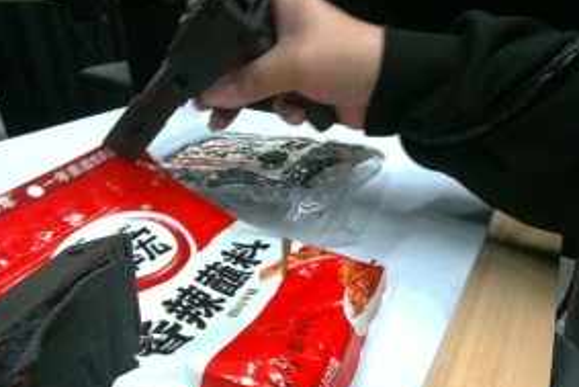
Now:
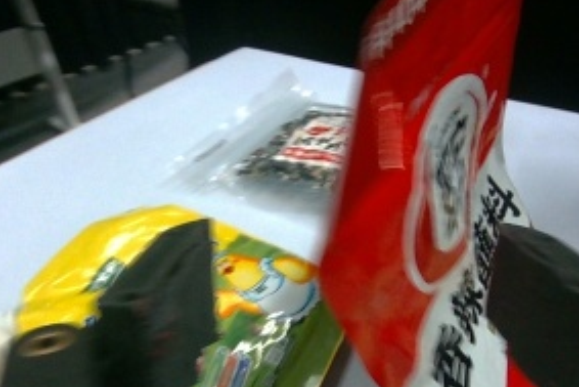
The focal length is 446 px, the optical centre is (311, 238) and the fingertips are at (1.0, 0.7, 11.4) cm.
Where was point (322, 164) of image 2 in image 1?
[204, 168]
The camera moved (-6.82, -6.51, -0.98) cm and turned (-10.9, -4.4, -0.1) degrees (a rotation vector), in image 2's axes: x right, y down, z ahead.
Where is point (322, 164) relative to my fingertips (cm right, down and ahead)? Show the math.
Same point in image 1: (204, 168)
Lens distortion: small
Without the rotation = (204, 168) rotated by (10.9, 4.4, 0.1) degrees = (236, 79)
Parallax in x = 236 - 322 = -86 px
Pixels from centre = 236 - 311 = -75 px
Depth = (focal length × move right - pixels from centre × move ahead) / parallax = (446 × (-6.82) - (-75) × (-0.98)) / (-86) = (-3041.72 - 73.5) / (-86) = -3115.22 / (-86) = 36.2 cm
Right of the camera = (x - centre x) × depth / focal length = (322 - 311) × 36.2 / 446 = 0.9 cm
Down from the camera = (y - centre y) × depth / focal length = (164 - 238) × 36.2 / 446 = -6.0 cm
Offset = (right, down, depth) - fingertips = (0.9, -6.0, 36.2) - (1.0, 0.7, 11.4) = (-0.1, -6.7, 24.8) cm
If I closed now, would that point be between the fingertips? no
